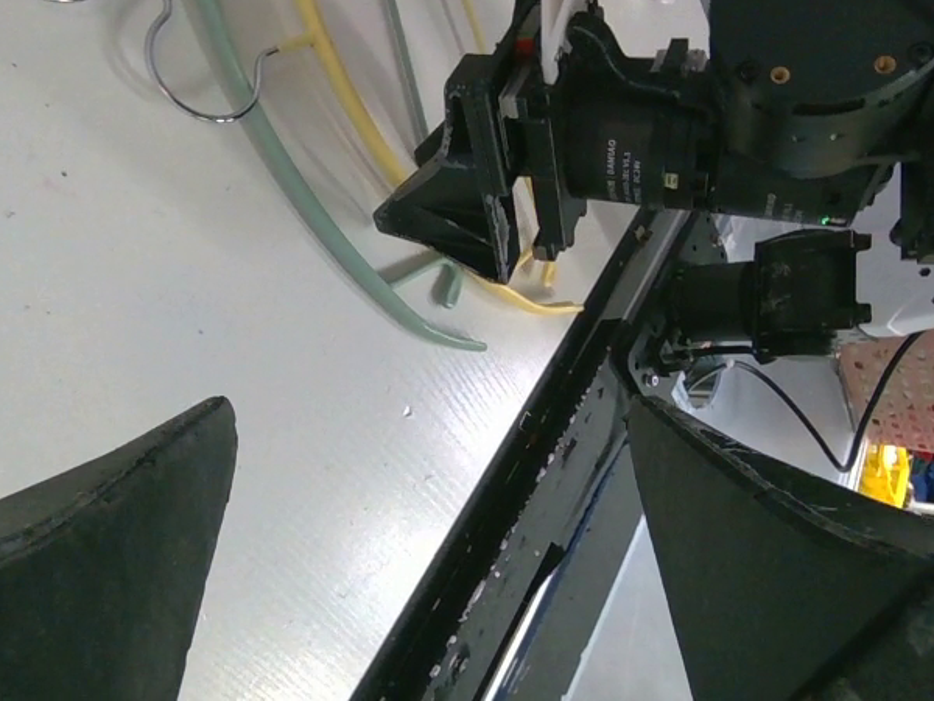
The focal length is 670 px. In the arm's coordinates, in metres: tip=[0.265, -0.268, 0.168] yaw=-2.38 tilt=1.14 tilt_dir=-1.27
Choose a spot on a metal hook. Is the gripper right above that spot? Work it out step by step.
Metal hook: at (235, 116)
Where the gripper would land: (157, 397)
Error right in the image ≈ 0.029 m
Error up in the image ≈ 0.122 m
Image right, in the arm's axes = (cos(yaw), sin(yaw)) = (cos(-2.38), sin(-2.38)) = (-0.724, -0.690)
Image up, in the arm's axes = (-sin(yaw), cos(yaw)) = (0.690, -0.724)
Move = error right × image right + error up × image up = 0.029 × (-0.724, -0.690) + 0.122 × (0.690, -0.724) = (0.063, -0.108) m
Target = tip + move = (0.265, -0.268) + (0.063, -0.108) = (0.328, -0.376) m
Length of the move = √(0.063² + (-0.108)²) = 0.125 m
Lined up (within 0.02 m)? 0.125 ≥ 0.02, so no
